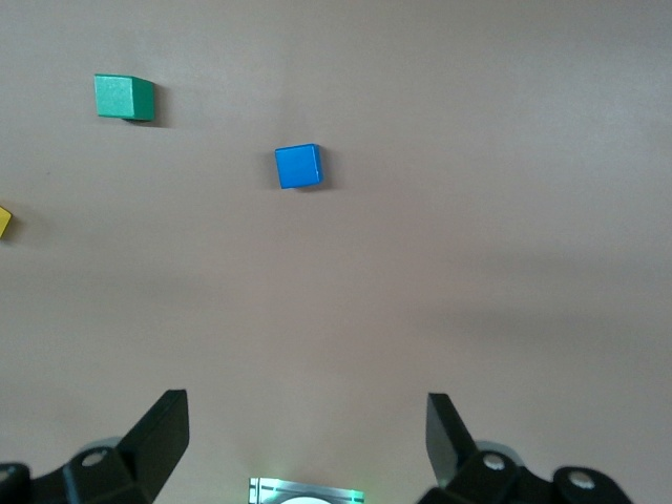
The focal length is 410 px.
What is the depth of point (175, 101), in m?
0.540
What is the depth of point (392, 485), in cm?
67.4
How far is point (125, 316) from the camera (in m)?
0.626
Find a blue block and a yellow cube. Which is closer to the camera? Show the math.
Blue block: pixel (299, 167), depth ~ 50.4 cm
Yellow cube: pixel (5, 215), depth ~ 59.1 cm
Depths: 50.4 < 59.1
Closer: blue block
